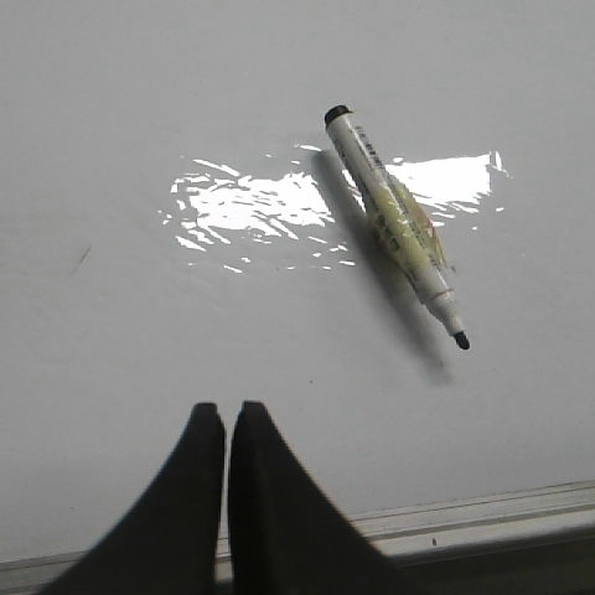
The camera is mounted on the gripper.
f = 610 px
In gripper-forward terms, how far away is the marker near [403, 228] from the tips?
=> 0.165 meters
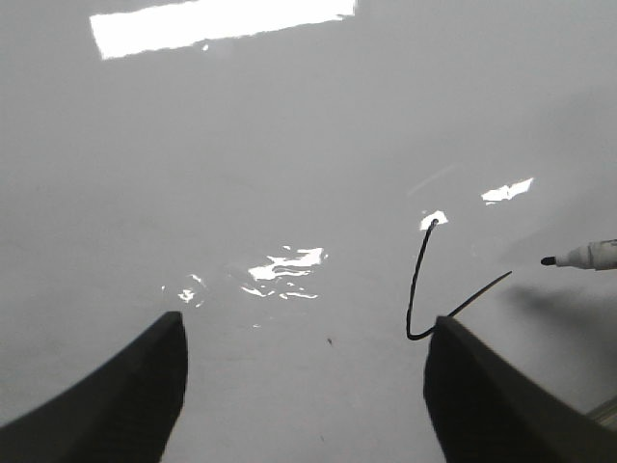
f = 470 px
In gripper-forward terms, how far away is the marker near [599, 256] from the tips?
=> 0.112 meters
